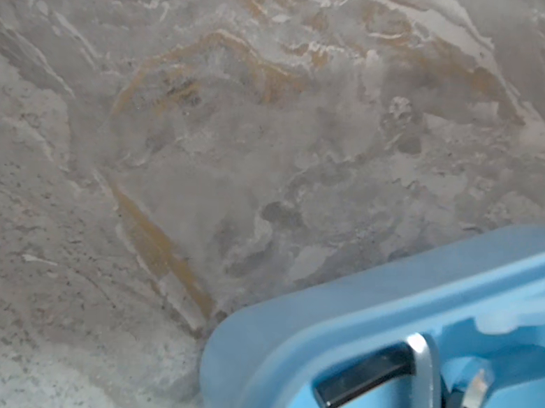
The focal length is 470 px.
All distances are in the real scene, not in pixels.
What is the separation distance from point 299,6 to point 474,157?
0.086 m

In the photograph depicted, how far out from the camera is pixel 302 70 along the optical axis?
0.167 metres

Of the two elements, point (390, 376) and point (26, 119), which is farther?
point (390, 376)

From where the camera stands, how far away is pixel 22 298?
13.2cm

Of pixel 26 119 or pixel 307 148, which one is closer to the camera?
pixel 26 119

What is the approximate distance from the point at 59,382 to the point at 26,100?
0.263 ft

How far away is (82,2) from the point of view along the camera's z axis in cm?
14.3

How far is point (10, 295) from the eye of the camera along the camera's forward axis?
0.131m

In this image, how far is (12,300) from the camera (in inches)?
5.18

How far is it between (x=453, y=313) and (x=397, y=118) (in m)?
0.098

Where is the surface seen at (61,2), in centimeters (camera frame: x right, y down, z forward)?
(-6.6, -5.9, 14.1)

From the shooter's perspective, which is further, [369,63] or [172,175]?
[369,63]

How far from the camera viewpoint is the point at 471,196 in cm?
18.8

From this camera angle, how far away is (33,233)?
134 mm

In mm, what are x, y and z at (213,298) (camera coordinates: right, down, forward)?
(-20, 29, 152)

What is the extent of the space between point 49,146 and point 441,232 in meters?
0.141

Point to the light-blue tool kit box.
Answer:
(404, 280)

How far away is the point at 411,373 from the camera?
16.2cm
